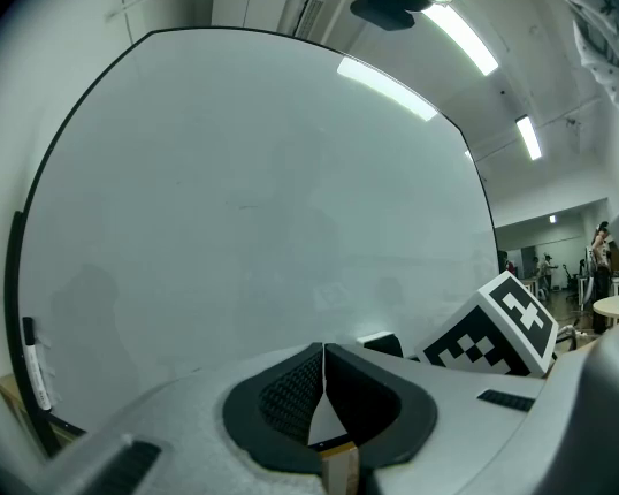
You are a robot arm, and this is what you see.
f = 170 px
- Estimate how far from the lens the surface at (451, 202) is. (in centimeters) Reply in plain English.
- The camera is 35.6 centimeters from the surface at (451, 202).
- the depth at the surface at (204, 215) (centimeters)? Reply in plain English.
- 18.4 centimeters.
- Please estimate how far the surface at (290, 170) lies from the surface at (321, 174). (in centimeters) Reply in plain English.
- I'd say 4.6 centimeters.
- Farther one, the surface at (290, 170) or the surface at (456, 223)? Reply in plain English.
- The surface at (456, 223) lies farther out.
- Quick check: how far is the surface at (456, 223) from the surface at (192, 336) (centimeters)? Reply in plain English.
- About 54.5 centimeters, straight-line.
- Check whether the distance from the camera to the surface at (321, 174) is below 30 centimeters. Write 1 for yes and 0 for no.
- 1
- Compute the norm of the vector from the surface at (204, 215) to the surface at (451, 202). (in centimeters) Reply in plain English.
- They're about 51.4 centimeters apart.
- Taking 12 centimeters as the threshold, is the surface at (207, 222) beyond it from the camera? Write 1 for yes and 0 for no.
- 1
